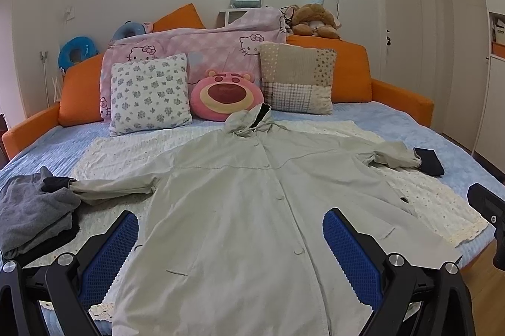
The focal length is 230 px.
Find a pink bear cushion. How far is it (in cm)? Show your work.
Location: (221, 95)
Endpoints: (191, 93), (263, 99)
Size in the image = sqrt((263 - 191)^2 + (99 - 93)^2) = 72 px
Physical size ≈ 34.8 cm
Depth = focal length * physical size / size in the image = 230 * 34.8 / 72 = 111.2 cm
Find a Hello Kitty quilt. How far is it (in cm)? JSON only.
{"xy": [231, 47], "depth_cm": 117.2}
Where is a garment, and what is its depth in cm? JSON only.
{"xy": [233, 276], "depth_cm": 32.0}
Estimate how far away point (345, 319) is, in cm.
22.8
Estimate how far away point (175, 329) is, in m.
0.237
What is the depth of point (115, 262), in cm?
8.2
